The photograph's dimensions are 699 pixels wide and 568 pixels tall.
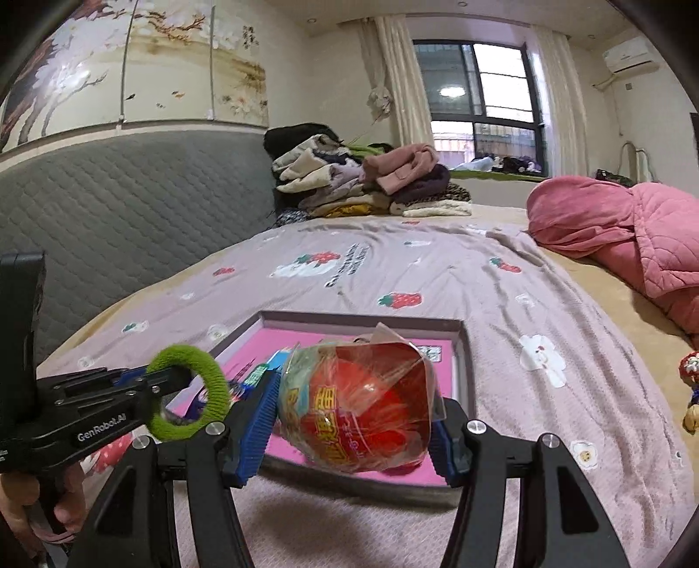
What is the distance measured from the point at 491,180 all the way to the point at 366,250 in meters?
2.408

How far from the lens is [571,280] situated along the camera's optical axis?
1.316ft

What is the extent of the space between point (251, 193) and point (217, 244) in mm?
364

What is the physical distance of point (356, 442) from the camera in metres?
0.082

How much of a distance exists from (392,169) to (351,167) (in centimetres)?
29.2

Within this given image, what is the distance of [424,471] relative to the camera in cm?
17.2

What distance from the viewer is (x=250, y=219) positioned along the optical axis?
118.9 cm

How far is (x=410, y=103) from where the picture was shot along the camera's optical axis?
6.382ft

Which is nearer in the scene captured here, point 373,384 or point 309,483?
point 373,384

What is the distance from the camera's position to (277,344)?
0.368 metres

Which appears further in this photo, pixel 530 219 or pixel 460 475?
pixel 530 219

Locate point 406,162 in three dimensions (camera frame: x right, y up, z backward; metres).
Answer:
(0.273, 0.662, -1.095)

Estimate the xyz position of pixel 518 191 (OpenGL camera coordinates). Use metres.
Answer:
(1.778, 1.187, -2.184)

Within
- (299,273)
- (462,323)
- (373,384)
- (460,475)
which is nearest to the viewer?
(460,475)

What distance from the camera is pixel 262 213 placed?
126.1cm

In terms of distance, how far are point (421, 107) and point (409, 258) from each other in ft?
7.490

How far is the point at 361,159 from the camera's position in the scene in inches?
59.75

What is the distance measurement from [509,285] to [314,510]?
47.0 cm

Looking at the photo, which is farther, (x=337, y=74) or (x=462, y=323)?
(x=337, y=74)

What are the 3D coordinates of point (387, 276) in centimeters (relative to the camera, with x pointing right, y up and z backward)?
(8.2, 6.0, -53.5)

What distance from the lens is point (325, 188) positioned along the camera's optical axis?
1.249m

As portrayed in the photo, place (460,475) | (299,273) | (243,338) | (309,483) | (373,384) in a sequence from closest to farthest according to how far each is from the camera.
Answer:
(460,475) < (373,384) < (309,483) < (243,338) < (299,273)

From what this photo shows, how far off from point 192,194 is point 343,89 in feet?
7.709
